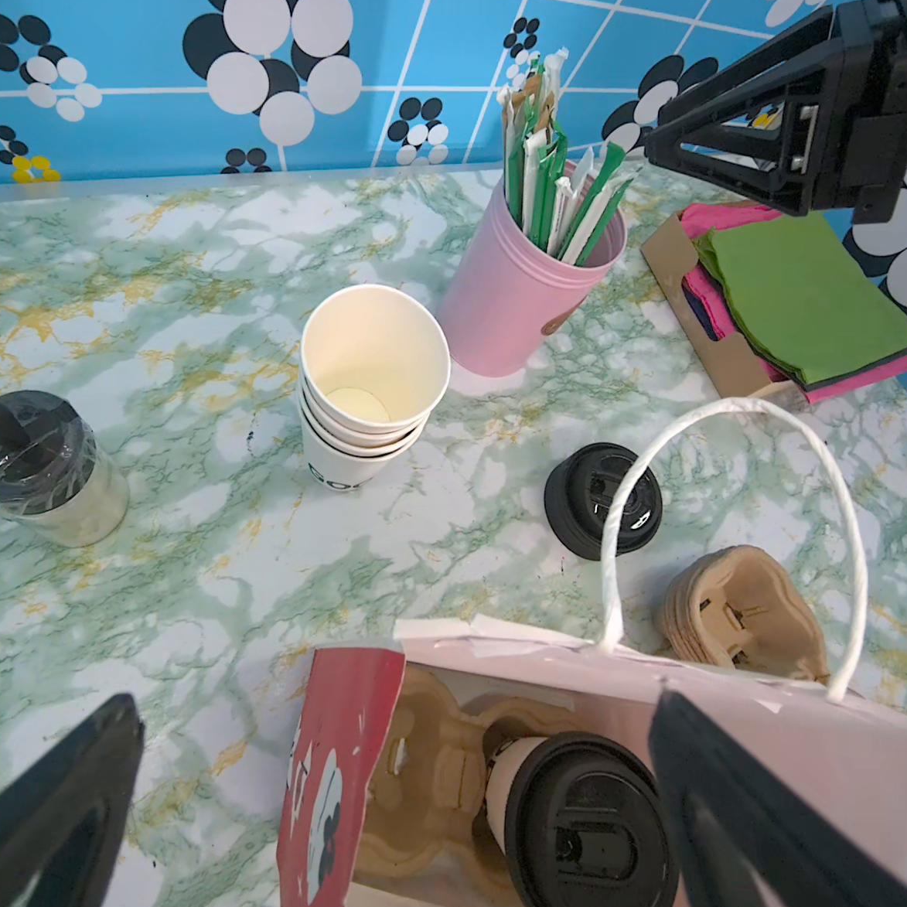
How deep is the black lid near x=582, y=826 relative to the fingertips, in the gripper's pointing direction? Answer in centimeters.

8.2 cm

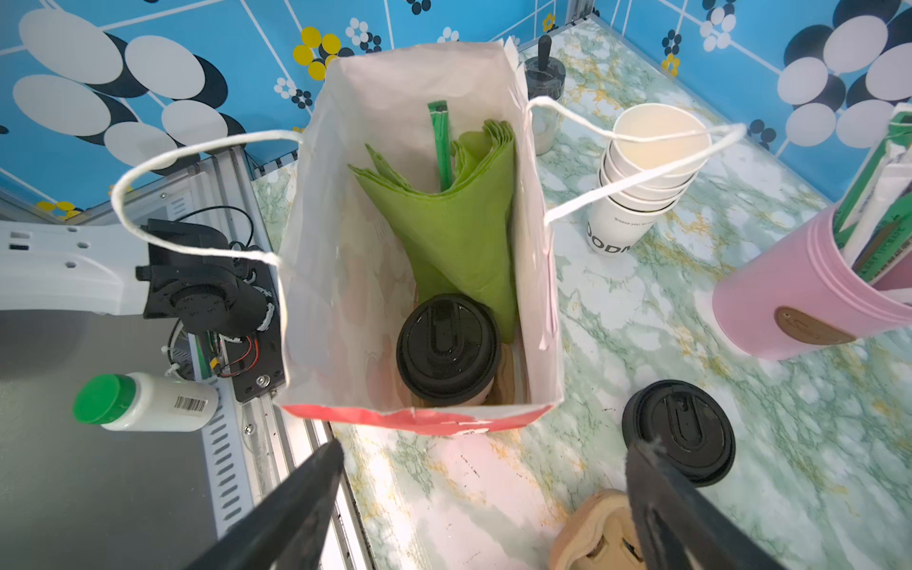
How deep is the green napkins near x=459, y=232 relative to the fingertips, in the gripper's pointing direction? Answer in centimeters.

14.1 cm

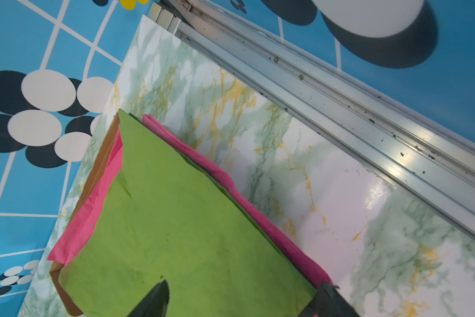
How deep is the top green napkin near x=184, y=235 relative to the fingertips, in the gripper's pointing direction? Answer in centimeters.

6.0 cm

